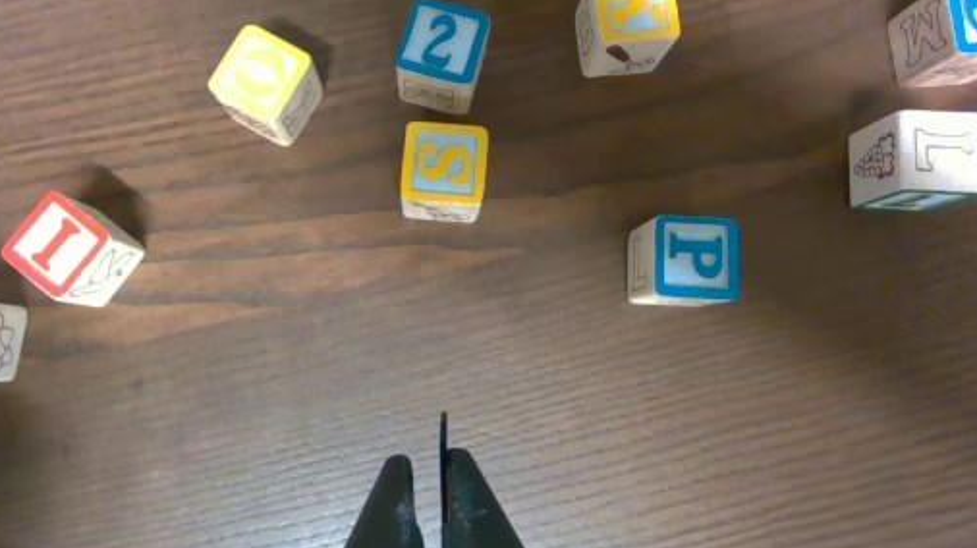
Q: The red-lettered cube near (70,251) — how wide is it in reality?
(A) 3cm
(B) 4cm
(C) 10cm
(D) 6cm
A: (B) 4cm
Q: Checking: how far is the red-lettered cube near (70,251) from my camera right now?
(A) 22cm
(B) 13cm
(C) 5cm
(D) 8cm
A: (A) 22cm
